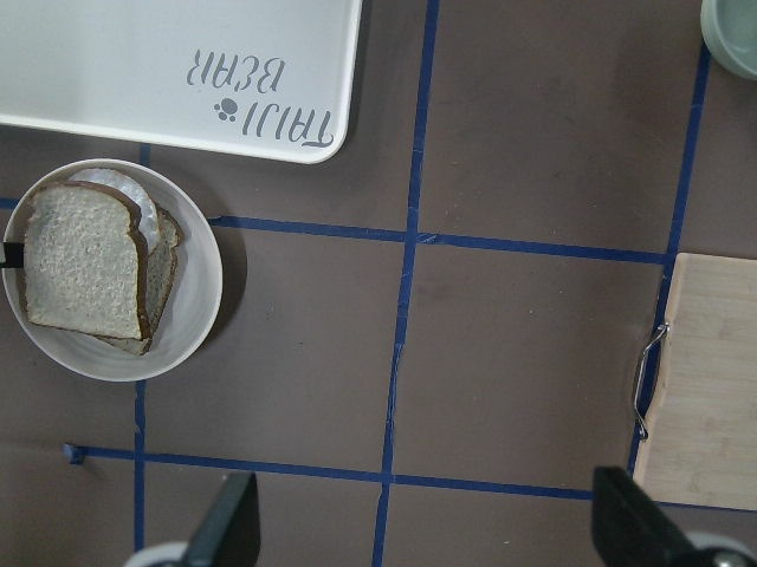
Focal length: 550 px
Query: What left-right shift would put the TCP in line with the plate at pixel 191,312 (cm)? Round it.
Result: 19 cm to the left, approximately.
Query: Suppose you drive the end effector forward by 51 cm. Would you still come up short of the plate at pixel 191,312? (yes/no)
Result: No.
